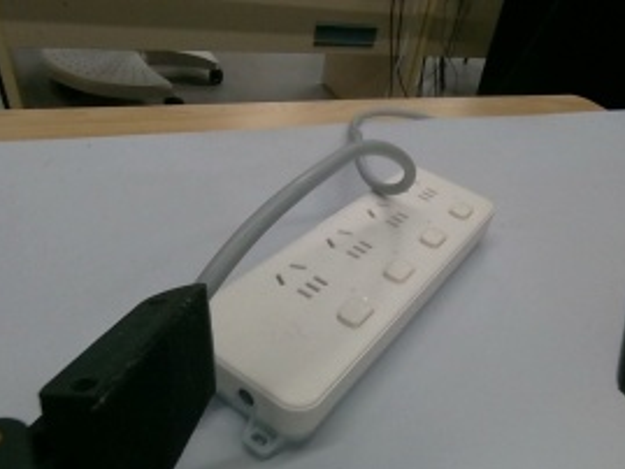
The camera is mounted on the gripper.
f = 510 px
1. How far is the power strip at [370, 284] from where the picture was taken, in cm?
25.1 cm
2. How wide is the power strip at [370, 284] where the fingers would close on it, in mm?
73 mm
